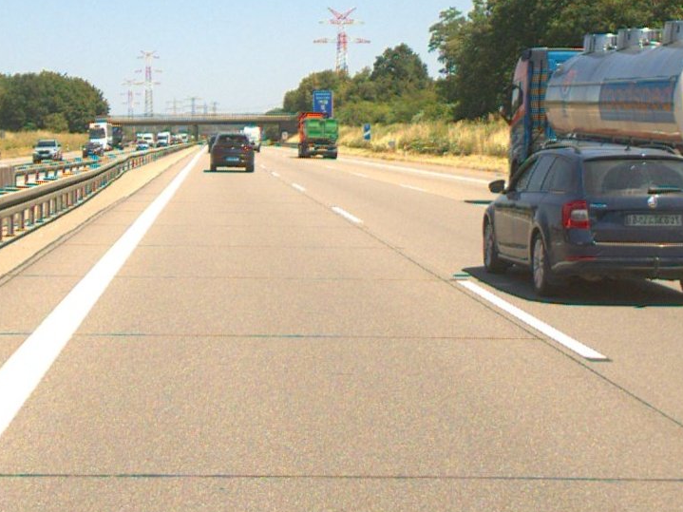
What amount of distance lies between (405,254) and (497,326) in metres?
7.64

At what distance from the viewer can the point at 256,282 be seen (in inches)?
639

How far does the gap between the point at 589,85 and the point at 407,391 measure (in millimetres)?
23582

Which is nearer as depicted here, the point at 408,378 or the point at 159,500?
the point at 159,500

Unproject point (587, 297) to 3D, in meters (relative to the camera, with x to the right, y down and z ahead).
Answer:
(2.17, 0.35, 13.81)

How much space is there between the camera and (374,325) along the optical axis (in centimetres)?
1274

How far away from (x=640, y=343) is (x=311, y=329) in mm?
2570

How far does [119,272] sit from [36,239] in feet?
18.7

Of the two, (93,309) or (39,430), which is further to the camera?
(93,309)

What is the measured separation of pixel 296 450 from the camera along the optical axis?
7.66 m

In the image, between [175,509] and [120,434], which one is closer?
[175,509]

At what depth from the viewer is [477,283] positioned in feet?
54.5

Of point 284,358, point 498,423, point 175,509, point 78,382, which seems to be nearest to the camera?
point 175,509

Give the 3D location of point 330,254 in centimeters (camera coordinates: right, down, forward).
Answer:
(-15, -3, 2037)

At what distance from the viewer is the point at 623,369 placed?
10636mm

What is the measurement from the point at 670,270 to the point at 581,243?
102 centimetres

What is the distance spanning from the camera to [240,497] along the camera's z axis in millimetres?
6590

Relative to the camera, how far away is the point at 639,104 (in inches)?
1121

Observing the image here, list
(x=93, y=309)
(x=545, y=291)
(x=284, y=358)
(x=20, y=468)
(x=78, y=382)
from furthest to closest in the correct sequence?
(x=545, y=291) → (x=93, y=309) → (x=284, y=358) → (x=78, y=382) → (x=20, y=468)

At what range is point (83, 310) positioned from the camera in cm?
1359

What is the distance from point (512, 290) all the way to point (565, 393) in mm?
6552

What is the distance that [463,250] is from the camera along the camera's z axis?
21.7 metres

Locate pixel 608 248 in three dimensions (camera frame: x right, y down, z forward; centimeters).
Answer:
(232, -7, 1362)
